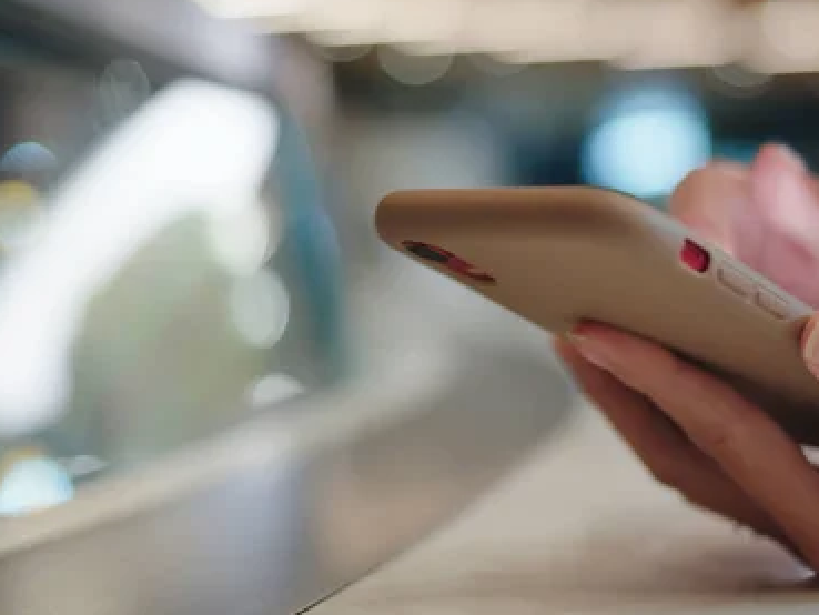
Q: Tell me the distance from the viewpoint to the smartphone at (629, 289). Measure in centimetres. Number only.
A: 44.3
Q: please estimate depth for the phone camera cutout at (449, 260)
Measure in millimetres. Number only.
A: 455
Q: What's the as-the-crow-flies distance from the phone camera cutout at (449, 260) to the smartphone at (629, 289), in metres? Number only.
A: 0.042
